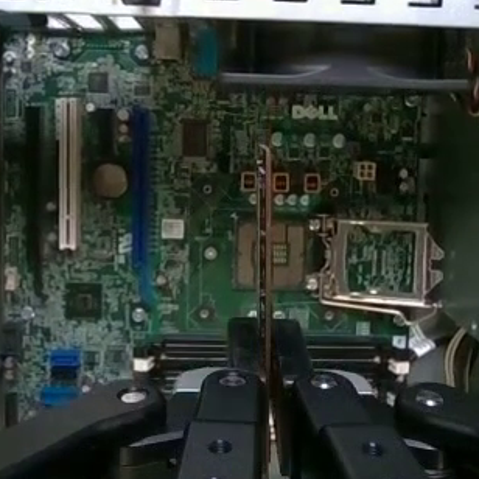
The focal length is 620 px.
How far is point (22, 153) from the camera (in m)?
0.357
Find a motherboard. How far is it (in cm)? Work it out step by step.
Location: (131, 146)
Edge pixels: (4, 221), (422, 218)
Size in pixels = √((422 - 4)² + (221 - 218)²) = 418 px
Actual size ≈ 24.8 cm
Distance = focal length · actual size / size in pixels = 620 · 24.8 / 418 = 36.8 cm
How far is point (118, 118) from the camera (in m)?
0.355
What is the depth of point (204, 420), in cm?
10.0
